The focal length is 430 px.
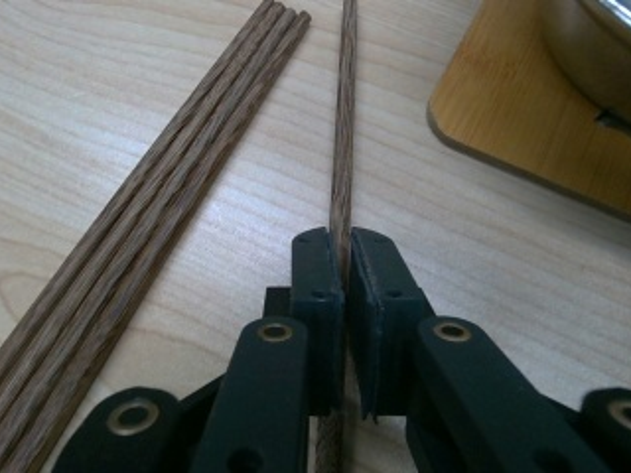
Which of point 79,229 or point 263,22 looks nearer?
point 79,229

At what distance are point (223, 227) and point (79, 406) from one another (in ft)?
0.194

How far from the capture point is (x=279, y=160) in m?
0.130

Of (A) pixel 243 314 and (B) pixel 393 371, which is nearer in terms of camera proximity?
(B) pixel 393 371

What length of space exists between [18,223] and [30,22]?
0.079 metres

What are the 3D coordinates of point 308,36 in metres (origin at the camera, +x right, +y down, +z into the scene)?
(-0.002, -0.068, 0.146)

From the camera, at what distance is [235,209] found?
0.124 meters

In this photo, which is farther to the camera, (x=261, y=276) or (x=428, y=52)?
(x=428, y=52)

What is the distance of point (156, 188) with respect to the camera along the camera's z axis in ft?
0.404

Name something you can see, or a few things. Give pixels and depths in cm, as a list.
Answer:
- single dark wooden chopstick (342, 138): 13.1 cm

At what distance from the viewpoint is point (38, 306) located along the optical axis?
0.366 feet

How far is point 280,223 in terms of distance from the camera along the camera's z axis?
0.403ft

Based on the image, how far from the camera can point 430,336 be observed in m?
0.068

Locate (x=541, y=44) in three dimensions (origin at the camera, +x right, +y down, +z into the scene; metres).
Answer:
(0.072, -0.062, 0.138)

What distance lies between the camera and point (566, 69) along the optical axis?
0.127 meters

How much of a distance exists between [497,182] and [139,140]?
110mm

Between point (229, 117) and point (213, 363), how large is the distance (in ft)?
0.239

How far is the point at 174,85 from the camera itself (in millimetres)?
139
